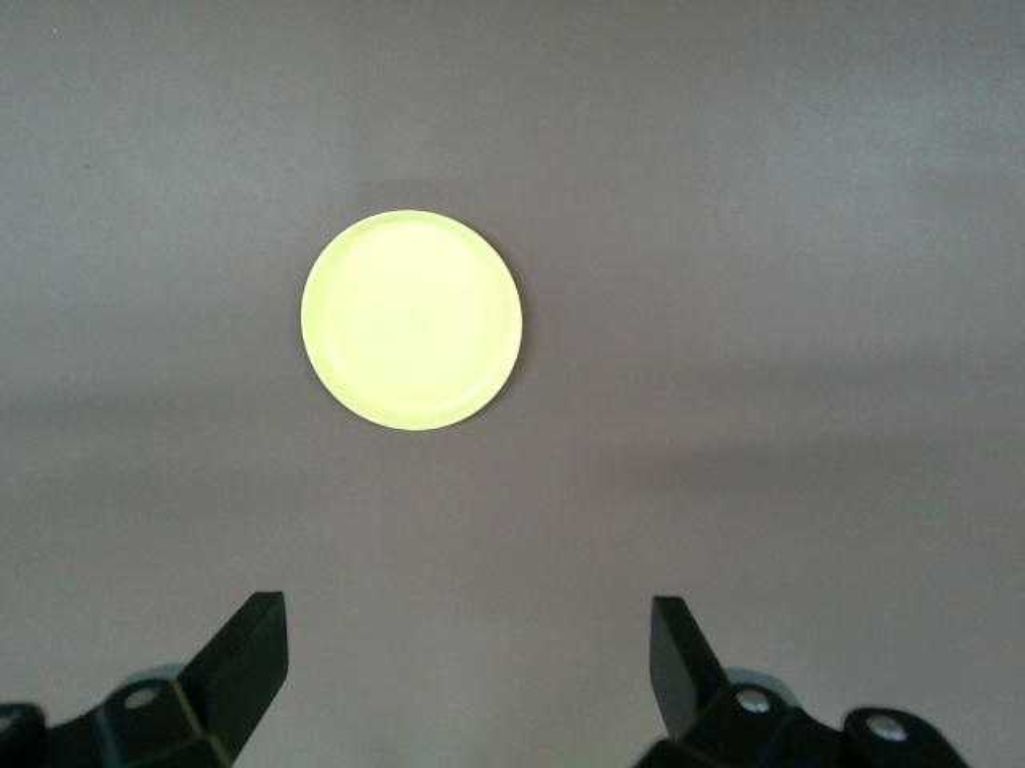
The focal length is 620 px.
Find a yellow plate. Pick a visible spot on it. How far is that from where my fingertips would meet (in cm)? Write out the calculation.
Where the fingertips would meet: pixel (475, 611), depth ~ 16.4 cm
Yellow plate: pixel (410, 300), depth ~ 52.4 cm
Ahead = object depth - fingertip depth = 52.4 - 16.4 = 36.0 cm
Right of the fingertips ~ -7.8 cm
Down from the fingertips ~ -13.3 cm
Distance = sqrt(ahead**2 + right**2 + down**2) = sqrt(36.0**2 + (-7.8)**2 + (-13.3)**2) = 39.2 cm
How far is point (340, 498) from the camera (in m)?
0.57
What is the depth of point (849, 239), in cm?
51.7
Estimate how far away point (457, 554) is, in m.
0.58
